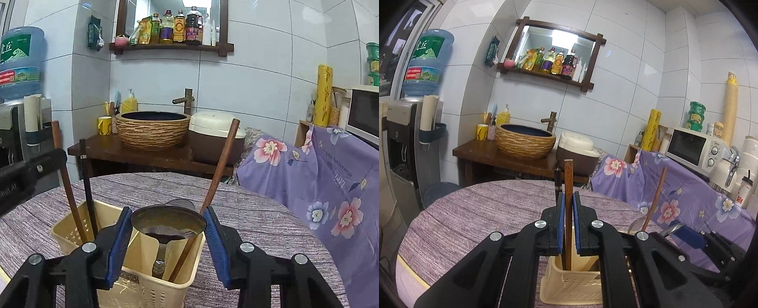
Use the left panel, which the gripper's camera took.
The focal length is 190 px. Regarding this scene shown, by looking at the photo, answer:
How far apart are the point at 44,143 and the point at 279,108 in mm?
1388

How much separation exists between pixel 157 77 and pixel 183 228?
1.158 meters

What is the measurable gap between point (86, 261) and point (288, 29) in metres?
1.410

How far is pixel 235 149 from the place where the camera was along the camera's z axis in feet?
2.402

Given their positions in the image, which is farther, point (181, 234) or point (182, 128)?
point (182, 128)

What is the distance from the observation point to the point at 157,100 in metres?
1.162

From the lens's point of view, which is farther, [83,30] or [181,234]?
[83,30]

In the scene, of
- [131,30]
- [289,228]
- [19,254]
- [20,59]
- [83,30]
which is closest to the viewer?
[19,254]

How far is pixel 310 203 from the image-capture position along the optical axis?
0.738m

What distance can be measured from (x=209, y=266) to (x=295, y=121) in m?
1.138

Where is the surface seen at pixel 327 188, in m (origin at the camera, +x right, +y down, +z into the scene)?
(0.643, 0.145, 0.693)

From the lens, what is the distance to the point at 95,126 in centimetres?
105.6

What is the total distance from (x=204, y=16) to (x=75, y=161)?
1137mm

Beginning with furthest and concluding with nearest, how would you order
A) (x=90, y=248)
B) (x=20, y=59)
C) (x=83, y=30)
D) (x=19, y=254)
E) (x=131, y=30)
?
(x=131, y=30) > (x=83, y=30) > (x=20, y=59) > (x=19, y=254) > (x=90, y=248)

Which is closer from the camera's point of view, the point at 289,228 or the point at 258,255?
the point at 258,255

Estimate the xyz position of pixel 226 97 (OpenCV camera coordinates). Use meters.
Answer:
(0.227, -0.349, 1.119)

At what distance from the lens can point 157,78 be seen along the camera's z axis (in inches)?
44.02

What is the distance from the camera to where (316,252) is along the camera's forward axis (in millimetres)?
307

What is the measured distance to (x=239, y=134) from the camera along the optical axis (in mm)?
715

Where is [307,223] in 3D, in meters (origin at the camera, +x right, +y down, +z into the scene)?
(0.531, 0.293, 0.683)

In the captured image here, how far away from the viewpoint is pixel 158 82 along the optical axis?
1.127 meters

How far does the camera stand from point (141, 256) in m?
0.201

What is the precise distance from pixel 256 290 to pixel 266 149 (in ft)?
2.444
